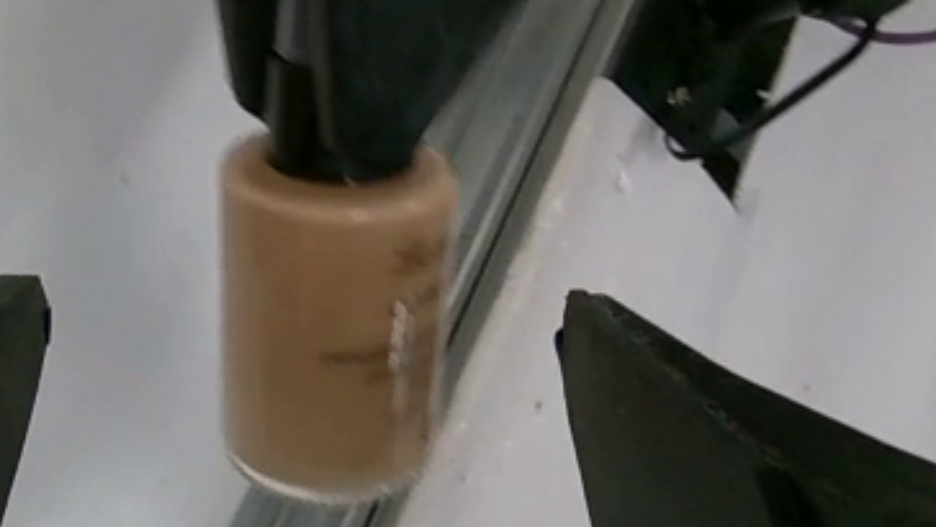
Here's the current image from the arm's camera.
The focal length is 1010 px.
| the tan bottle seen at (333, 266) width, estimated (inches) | 1.4 |
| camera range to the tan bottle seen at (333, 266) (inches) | 5.8 |
